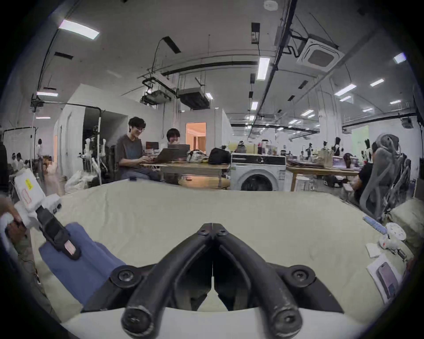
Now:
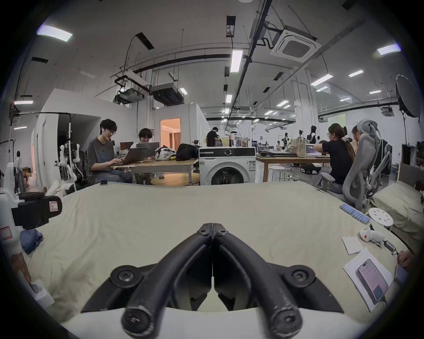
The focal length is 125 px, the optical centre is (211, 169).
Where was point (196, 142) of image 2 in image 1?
[224, 147]
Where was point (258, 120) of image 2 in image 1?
[281, 128]
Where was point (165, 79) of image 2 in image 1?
[191, 83]
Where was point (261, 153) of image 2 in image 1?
[290, 163]
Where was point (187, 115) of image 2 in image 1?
[213, 120]
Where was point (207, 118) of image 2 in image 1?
[231, 124]
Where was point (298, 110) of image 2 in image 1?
[322, 120]
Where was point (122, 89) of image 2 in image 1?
[149, 90]
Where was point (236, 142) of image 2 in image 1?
[268, 151]
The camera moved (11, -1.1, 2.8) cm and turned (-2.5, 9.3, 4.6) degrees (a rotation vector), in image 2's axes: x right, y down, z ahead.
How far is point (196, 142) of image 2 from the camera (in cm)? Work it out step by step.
In image 1: (224, 147)
Lens distortion: small
Corrected for the turn = (224, 147) rotated by (2.5, -9.3, -4.6) degrees = (202, 141)
Shift in x = 202 - 196 = 6 px, too small to triangulate
Estimated depth ≈ 253.8 cm
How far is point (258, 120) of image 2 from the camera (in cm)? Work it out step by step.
In image 1: (281, 128)
Lens distortion: too large to triangulate
Estimated depth ≈ 750.0 cm
